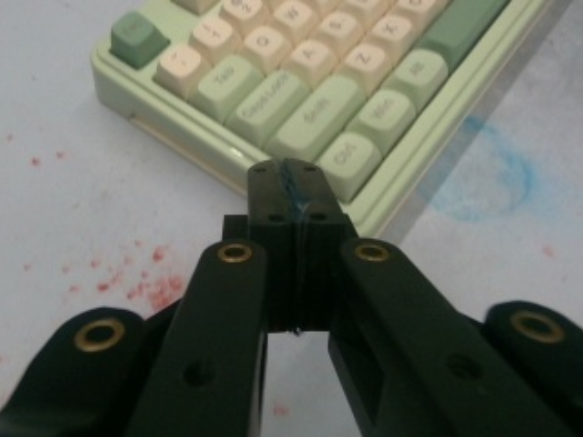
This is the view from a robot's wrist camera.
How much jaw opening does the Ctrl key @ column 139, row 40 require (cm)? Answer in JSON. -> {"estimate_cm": 2.0}
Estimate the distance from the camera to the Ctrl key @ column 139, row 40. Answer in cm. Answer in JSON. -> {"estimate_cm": 15.8}
